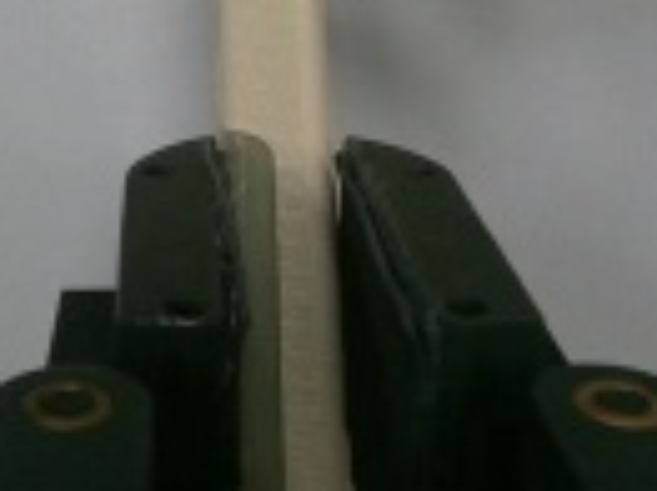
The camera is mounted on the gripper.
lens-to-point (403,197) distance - 3.5 in
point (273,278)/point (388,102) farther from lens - Point (388,102)
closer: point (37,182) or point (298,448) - Point (298,448)
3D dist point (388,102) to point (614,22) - 1.1 in
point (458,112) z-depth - 5.1 in
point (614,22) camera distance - 5.3 in
